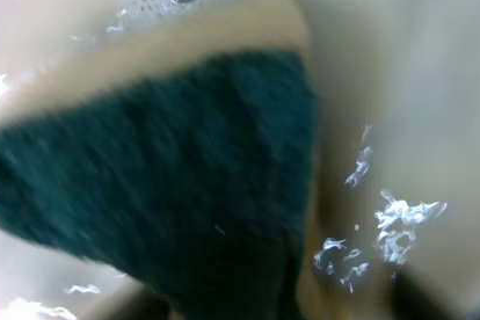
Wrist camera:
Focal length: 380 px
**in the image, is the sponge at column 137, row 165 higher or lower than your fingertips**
higher

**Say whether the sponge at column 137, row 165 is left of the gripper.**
yes

